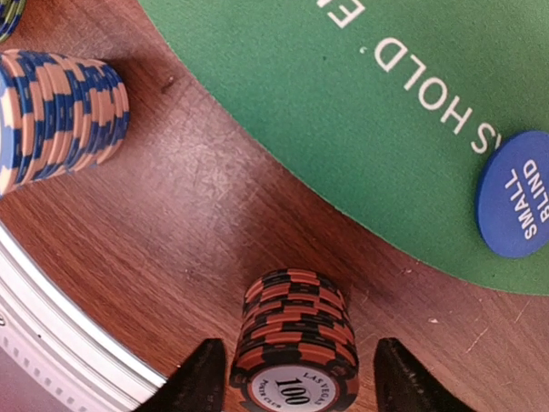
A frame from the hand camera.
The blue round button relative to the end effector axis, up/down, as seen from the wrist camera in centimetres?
5.3 up

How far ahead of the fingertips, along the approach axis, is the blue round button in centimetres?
2.1

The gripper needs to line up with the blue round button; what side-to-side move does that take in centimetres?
8.1 to the right

